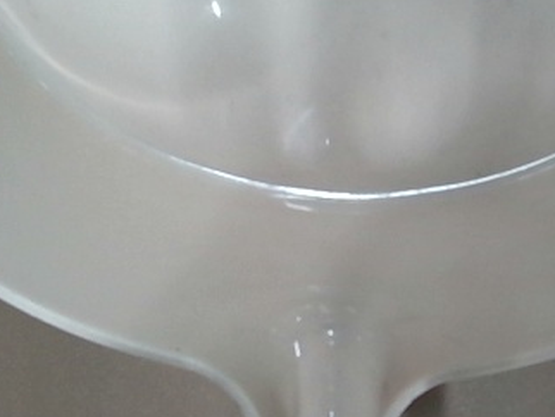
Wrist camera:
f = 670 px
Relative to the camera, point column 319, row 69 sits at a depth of 16.8 cm.
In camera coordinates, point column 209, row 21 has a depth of 17.0 cm.
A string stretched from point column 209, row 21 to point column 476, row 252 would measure 8.6 cm.
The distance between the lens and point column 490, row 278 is 14.7 cm.
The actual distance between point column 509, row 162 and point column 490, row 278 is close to 3.5 cm.
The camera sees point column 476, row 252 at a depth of 15.4 cm.
